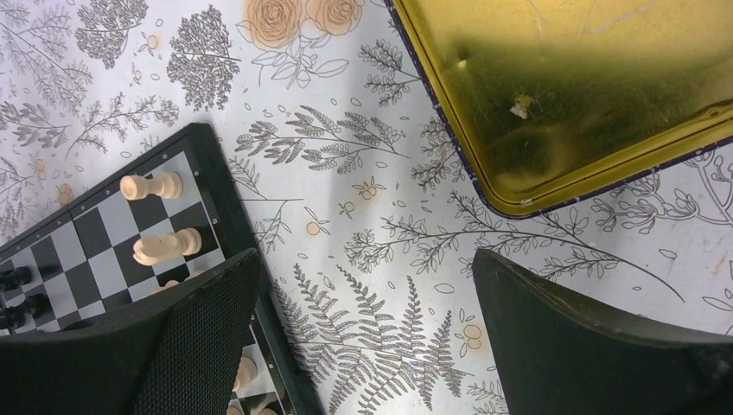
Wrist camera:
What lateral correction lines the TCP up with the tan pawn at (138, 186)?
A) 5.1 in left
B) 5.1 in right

A

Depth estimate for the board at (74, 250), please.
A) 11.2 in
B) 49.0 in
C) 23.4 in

A

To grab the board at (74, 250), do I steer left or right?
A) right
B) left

B

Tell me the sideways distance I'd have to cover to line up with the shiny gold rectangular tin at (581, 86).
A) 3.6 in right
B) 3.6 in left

A

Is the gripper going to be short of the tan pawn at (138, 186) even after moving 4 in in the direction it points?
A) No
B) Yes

A

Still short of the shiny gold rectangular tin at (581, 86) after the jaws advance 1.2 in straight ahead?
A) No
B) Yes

B

